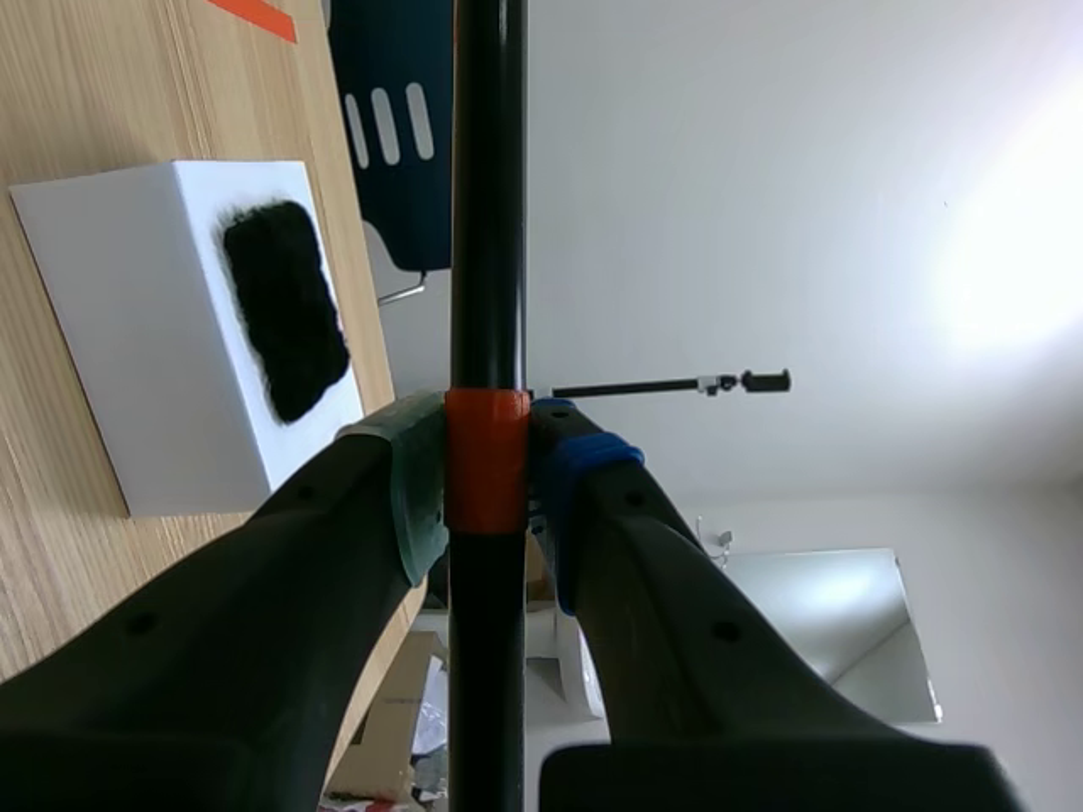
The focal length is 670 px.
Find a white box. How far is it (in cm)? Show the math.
Location: (122, 241)
Edges: (155, 166), (235, 510)
Span in the image = √((235 - 155)² + (510 - 166)²) = 353 px
True span ≈ 15.1 cm
Distance = focal length · true span / span in the image = 670 · 15.1 / 353 = 28.7 cm
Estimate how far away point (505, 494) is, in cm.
10.7
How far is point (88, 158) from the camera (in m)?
0.31
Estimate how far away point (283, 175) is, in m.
0.33
